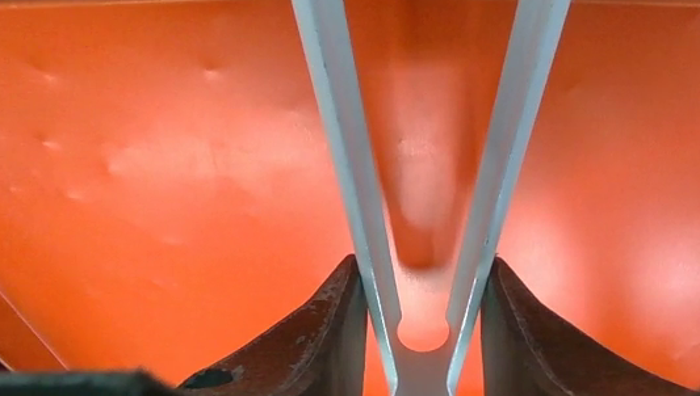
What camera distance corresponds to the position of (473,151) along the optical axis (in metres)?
0.148

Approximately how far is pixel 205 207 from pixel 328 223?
0.035 metres

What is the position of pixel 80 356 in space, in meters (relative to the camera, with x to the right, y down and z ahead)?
(-0.101, 0.060, 0.231)

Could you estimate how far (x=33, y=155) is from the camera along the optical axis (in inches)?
6.34

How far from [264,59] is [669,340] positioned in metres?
0.180

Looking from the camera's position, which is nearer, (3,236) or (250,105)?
(250,105)

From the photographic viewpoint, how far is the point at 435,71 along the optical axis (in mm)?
132

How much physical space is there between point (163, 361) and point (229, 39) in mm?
146

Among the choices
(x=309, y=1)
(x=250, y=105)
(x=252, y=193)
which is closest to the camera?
(x=309, y=1)

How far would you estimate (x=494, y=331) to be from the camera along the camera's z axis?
0.404ft

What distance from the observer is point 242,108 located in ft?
0.475

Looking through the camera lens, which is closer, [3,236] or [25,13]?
[25,13]

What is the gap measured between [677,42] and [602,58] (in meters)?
0.017

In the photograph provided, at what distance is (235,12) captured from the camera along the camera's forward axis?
128 mm

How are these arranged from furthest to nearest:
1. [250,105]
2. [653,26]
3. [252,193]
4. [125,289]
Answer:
[125,289]
[252,193]
[250,105]
[653,26]

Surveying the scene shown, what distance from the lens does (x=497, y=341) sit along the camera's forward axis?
11.8 cm

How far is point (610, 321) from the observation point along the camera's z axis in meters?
0.196

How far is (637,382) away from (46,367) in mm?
221

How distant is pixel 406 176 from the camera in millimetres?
155

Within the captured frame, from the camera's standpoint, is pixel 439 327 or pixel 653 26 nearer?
pixel 653 26

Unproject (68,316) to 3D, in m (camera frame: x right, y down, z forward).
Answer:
(-0.097, 0.042, 0.212)

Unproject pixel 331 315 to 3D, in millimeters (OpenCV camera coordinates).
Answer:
(-3, 21, 101)

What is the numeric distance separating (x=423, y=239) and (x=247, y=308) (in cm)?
7.0
